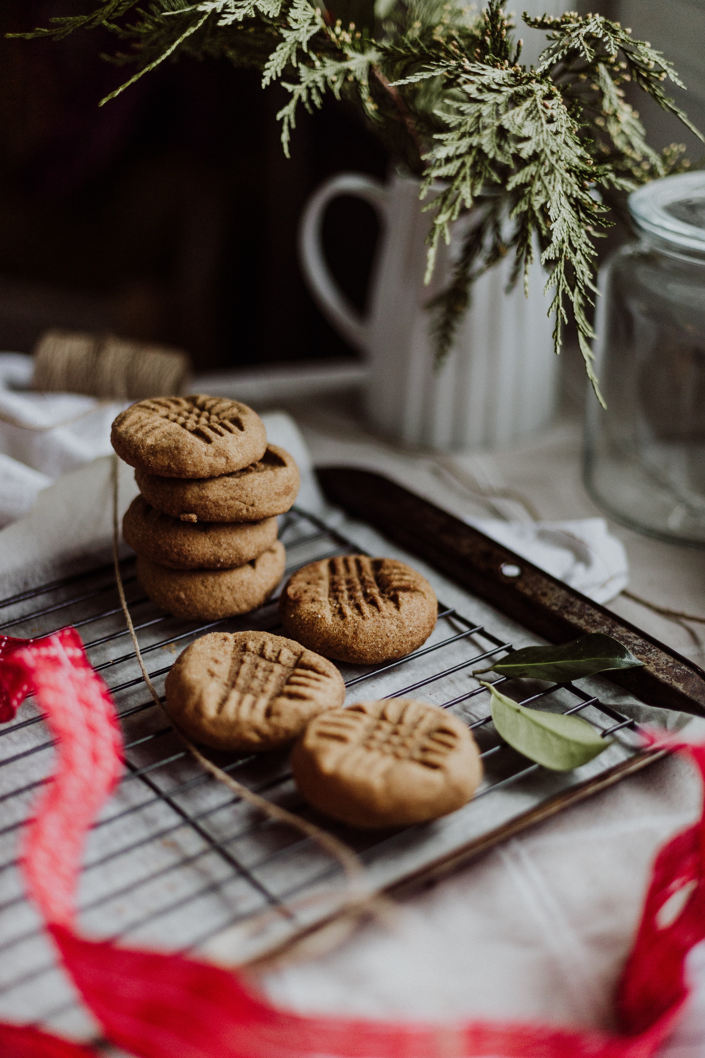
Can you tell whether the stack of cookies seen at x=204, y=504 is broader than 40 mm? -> yes
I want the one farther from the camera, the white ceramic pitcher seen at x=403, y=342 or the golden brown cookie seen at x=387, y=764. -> The white ceramic pitcher is further away.
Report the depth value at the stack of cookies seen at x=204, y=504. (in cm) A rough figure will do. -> The stack of cookies seen at x=204, y=504 sits about 54 cm away.
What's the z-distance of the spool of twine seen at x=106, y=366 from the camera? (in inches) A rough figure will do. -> I'd estimate 29 in.
